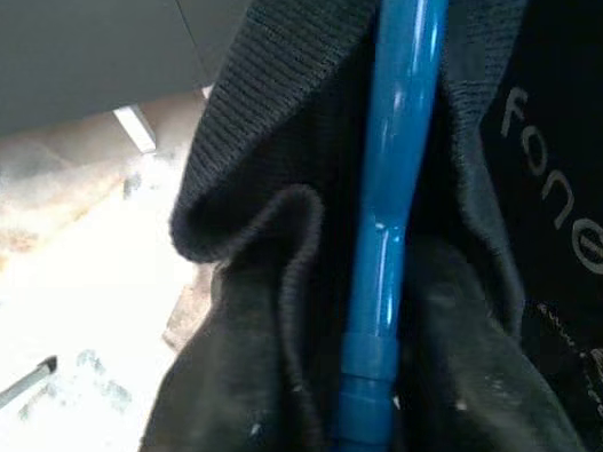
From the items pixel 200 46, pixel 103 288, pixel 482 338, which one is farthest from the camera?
pixel 103 288

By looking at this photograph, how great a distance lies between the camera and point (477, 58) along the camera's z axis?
0.077 meters

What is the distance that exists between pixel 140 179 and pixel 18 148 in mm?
346

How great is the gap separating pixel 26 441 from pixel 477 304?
2.920 feet

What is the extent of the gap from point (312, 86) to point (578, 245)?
17.0 cm

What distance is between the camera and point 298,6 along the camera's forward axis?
72mm

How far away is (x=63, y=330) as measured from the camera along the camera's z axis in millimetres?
835

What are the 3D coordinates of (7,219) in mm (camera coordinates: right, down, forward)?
(-634, -14, 993)

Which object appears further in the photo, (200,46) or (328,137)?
(200,46)

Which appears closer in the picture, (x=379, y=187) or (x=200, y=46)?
(x=379, y=187)

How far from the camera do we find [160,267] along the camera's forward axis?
0.873 meters

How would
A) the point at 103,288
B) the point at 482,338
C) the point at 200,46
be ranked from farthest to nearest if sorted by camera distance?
the point at 103,288
the point at 200,46
the point at 482,338

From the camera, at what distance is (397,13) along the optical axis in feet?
0.217

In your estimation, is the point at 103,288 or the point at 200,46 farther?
the point at 103,288

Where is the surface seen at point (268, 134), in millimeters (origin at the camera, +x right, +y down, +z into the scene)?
(-5, -14, 74)

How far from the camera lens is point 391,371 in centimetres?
7.0

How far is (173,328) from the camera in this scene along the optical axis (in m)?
0.803

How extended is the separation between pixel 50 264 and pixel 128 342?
0.851 ft

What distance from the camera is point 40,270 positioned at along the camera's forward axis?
91.2 cm

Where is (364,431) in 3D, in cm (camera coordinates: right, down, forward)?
(0.9, 3.1, 6.8)

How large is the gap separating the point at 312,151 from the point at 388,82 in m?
0.018

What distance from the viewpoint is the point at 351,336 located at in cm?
7.1
